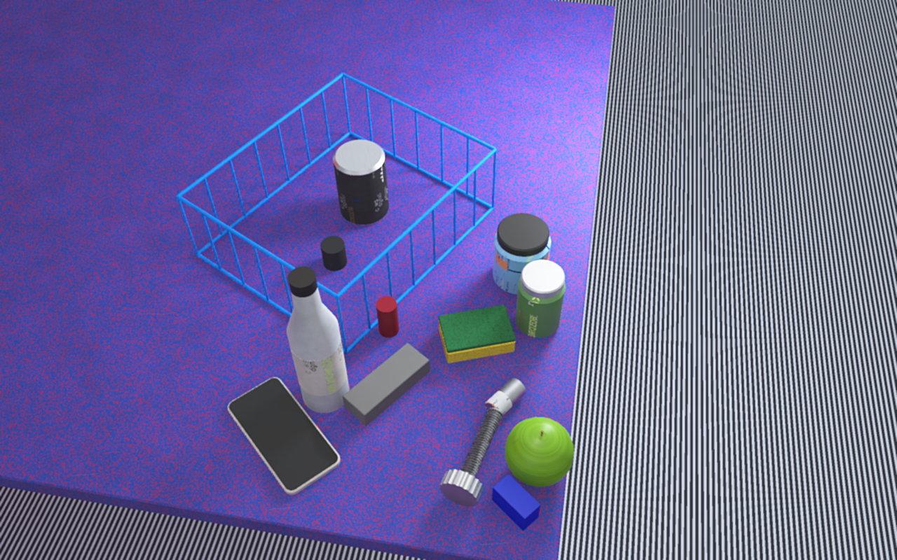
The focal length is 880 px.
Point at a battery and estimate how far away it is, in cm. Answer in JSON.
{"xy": [507, 395], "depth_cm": 109.2}
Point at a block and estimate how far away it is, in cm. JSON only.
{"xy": [516, 502], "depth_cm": 99.4}
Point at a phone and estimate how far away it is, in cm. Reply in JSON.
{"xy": [284, 435], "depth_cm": 107.8}
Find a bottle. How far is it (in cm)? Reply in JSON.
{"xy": [315, 345], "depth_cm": 100.0}
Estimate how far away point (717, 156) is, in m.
2.530
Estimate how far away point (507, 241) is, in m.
1.165
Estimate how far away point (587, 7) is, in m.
1.678
